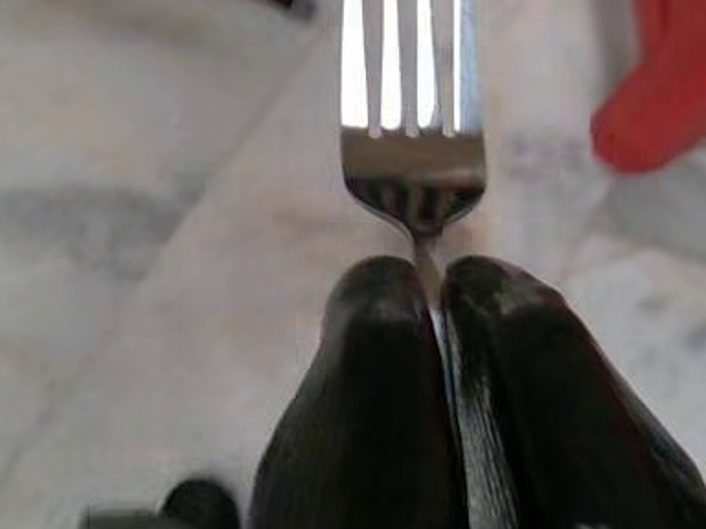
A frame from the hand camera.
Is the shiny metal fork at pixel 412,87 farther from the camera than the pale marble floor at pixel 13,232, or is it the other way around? pale marble floor
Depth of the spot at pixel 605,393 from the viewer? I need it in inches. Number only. 2.6
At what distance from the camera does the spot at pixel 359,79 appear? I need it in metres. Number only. 0.120
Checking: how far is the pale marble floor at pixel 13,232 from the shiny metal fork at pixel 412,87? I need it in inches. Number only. 24.7
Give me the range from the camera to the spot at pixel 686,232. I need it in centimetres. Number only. 72.4
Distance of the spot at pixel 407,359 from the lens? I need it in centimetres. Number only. 7.1
